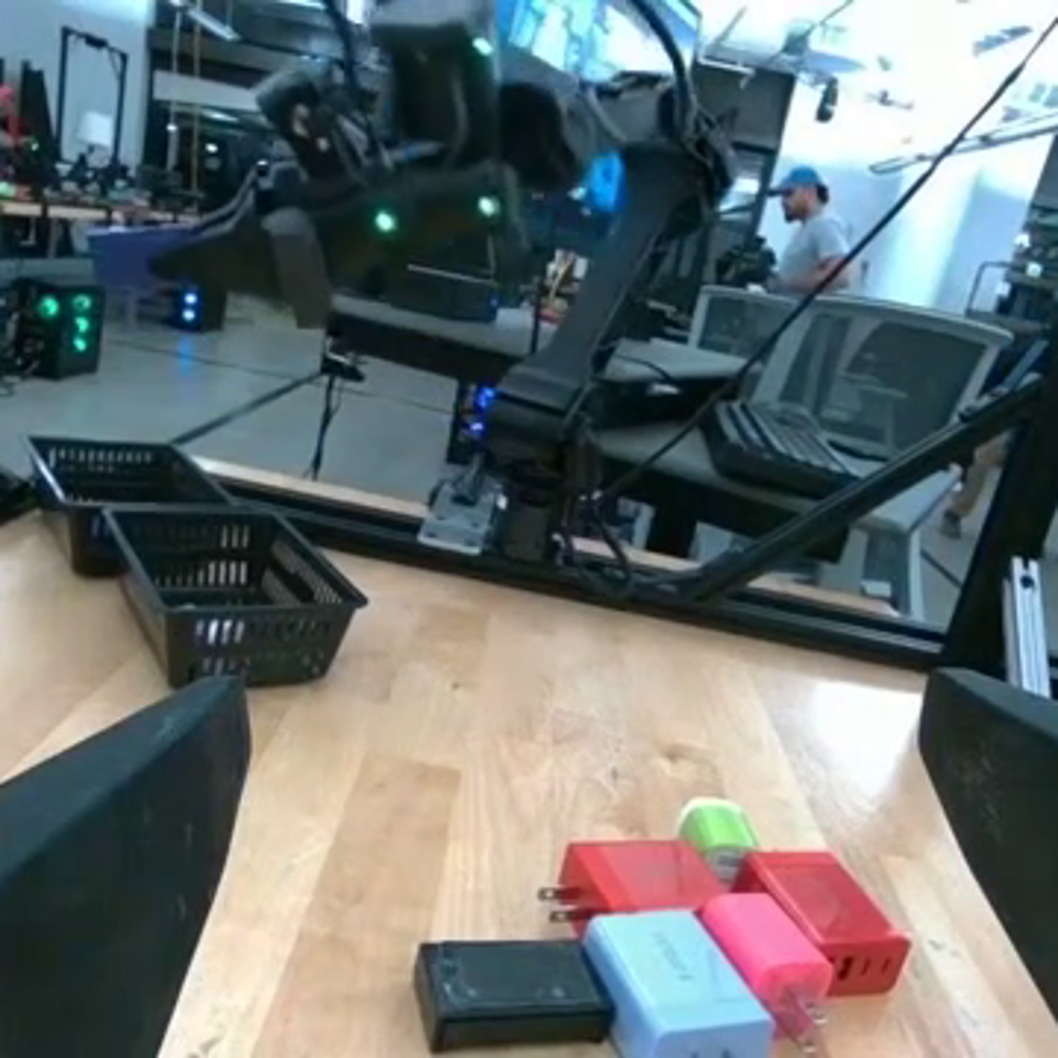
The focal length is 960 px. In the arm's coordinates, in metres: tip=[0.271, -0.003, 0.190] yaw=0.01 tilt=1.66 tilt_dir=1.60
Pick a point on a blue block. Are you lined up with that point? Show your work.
Blue block: at (692, 1015)
Spot straight below the gripper: below the picture
Gap right in the picture ≈ 0.091 m
Gap up in the picture ≈ 0.166 m
Picture right, in the arm's axes = (cos(yaw), sin(yaw)) = (cos(0.01), sin(0.01)) = (1.000, 0.010)
Picture up, in the arm's axes = (-sin(yaw), cos(yaw)) = (-0.010, 1.000)
Move = gap right × picture right + gap up × picture up = 0.091 × (1.000, 0.010) + 0.166 × (-0.010, 1.000) = (0.089, 0.167) m
Target = tip + move = (0.271, -0.003) + (0.089, 0.167) = (0.360, 0.164) m
Distance to move = √(0.089² + 0.167²) = 0.189 m
Lined up (within 0.02 m)? 0.189 ≥ 0.02, so no
